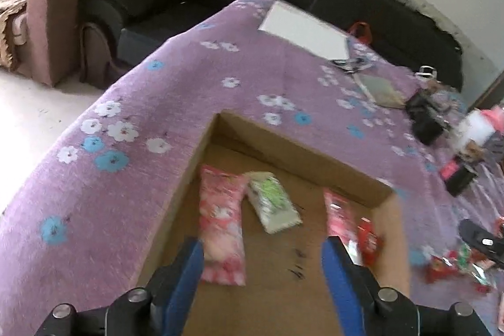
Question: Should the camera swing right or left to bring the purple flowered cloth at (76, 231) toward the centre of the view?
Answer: left

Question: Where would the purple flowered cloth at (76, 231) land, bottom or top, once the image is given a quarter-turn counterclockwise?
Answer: bottom

